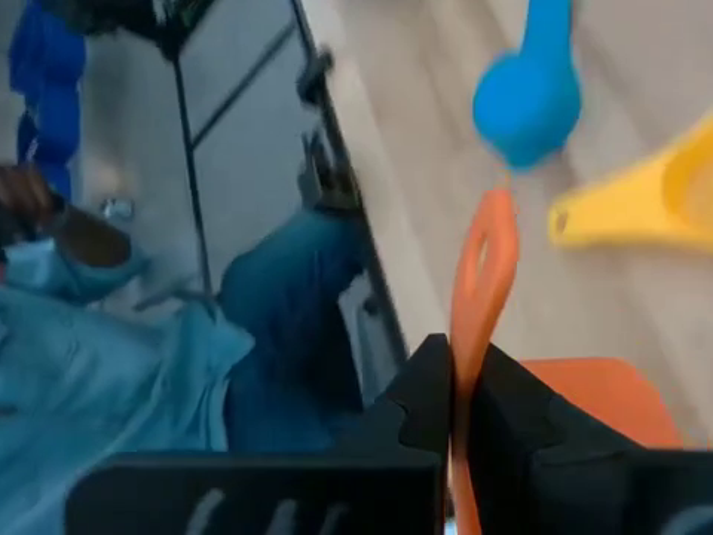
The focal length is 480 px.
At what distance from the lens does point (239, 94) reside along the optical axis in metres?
2.269

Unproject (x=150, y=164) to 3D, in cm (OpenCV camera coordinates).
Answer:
(-118.0, -59.6, 288.8)

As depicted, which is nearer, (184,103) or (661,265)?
(661,265)

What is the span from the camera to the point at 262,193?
6.737 feet

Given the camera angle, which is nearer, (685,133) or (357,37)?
(685,133)

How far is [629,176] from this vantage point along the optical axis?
0.841 feet

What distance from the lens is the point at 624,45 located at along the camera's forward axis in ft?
0.965

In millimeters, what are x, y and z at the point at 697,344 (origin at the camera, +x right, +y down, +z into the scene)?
(191, 43, 251)

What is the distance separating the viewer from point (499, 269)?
77 millimetres

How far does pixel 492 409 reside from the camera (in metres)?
0.070

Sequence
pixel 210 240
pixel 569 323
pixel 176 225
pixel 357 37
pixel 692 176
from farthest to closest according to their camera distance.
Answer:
pixel 176 225 → pixel 210 240 → pixel 357 37 → pixel 569 323 → pixel 692 176

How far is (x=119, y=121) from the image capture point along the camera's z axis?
124.44 inches

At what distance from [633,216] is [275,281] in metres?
0.638

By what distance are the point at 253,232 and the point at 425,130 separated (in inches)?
68.23

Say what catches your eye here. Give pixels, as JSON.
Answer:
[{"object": "bowl", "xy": [599, 401]}]

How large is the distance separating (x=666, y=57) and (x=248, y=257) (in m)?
0.713

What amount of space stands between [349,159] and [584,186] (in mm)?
235

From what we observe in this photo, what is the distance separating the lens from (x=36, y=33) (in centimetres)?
306.5
